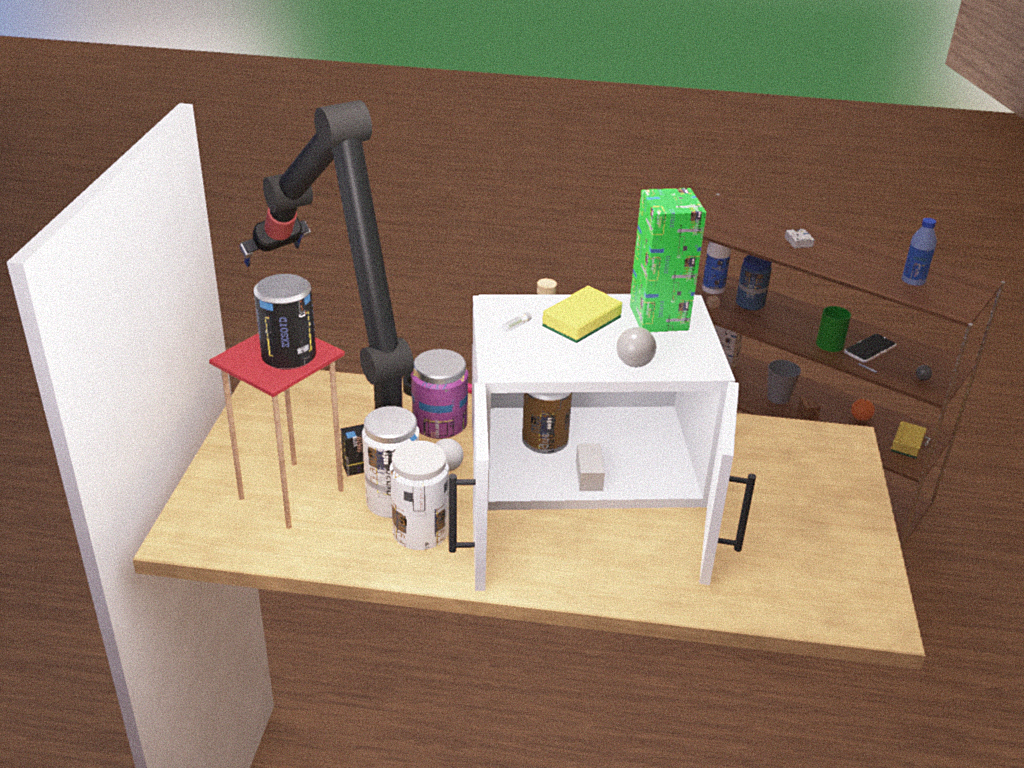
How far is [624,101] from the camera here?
5.724 m

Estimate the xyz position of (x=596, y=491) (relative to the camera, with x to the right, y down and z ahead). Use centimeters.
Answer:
(12.6, 16.0, 165.6)

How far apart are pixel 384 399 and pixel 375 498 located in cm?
17.6

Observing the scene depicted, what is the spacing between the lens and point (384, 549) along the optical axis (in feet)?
5.130

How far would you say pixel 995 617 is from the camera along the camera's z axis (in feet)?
9.118

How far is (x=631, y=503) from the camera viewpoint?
1648 millimetres

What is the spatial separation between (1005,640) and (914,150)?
3.198 meters

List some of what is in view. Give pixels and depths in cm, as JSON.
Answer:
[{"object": "can", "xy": [285, 321], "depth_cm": 143.9}, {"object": "box", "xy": [666, 259], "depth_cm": 156.2}]

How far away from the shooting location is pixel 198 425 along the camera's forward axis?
1857 millimetres

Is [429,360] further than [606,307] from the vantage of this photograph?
Yes

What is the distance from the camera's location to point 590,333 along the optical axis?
63.50 inches

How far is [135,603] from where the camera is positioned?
167.6cm

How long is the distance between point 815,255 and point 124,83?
13.713 ft

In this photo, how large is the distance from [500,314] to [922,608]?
1688mm

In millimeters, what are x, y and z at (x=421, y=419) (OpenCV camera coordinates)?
(-144, 56, 1761)

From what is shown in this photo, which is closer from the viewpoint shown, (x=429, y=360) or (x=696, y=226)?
(x=696, y=226)

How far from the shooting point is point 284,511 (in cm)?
157.7

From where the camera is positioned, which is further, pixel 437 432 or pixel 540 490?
pixel 437 432
